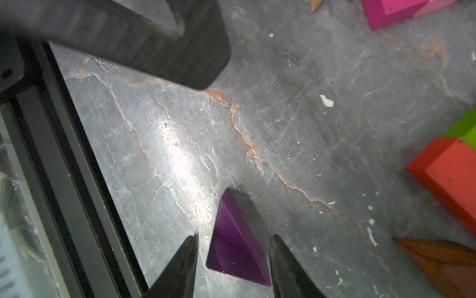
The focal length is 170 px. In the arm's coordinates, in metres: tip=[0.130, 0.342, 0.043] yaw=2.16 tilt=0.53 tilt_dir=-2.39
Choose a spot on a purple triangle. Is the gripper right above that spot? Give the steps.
Purple triangle: pixel (235, 253)
Where the gripper would land: (234, 239)
Error right in the image: about 0.001 m
Error up in the image: about -0.008 m
Image right, in the arm's axes = (cos(yaw), sin(yaw)) = (cos(2.16), sin(2.16)) = (-0.556, 0.831)
Image up, in the arm's axes = (-sin(yaw), cos(yaw)) = (-0.831, -0.556)
Move = error right * image right + error up * image up = 0.001 * (-0.556, 0.831) + (-0.008) * (-0.831, -0.556) = (0.006, 0.005) m
New position = tip + move = (0.130, 0.342) + (0.006, 0.005) = (0.136, 0.347) m
Distance to move = sqrt(0.006^2 + 0.005^2) = 0.008 m
Lined up (within 0.02 m)? 0.008 < 0.02, so yes
